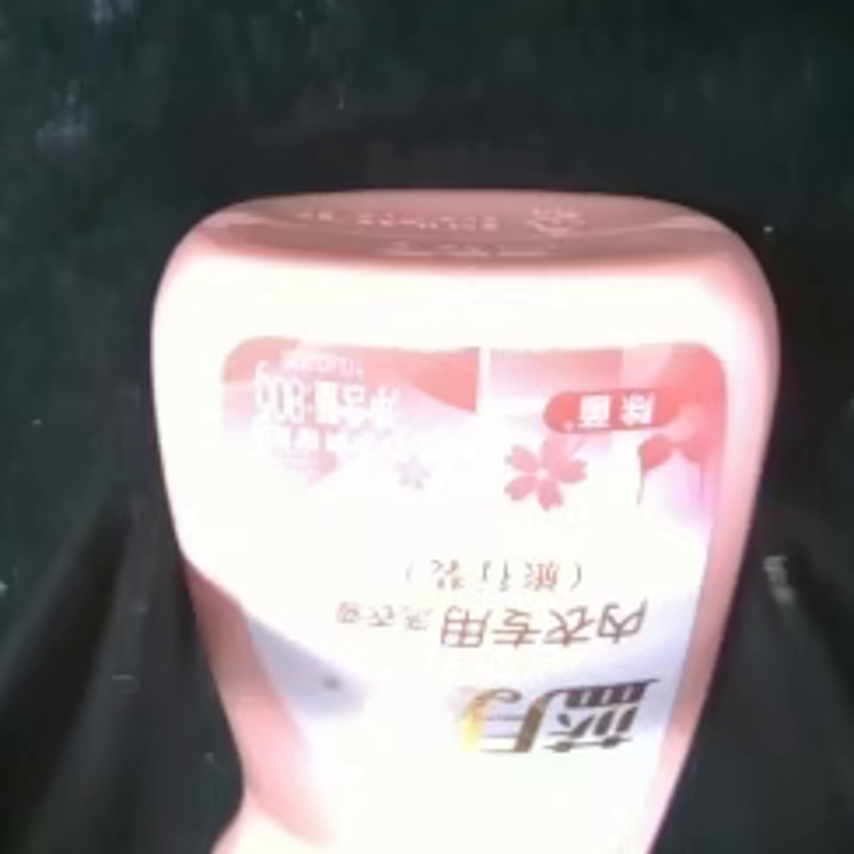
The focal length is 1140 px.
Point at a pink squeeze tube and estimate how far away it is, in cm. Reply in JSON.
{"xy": [470, 365], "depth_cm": 9.4}
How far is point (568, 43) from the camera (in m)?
0.098
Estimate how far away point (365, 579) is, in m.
0.103
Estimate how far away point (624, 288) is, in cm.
9.3
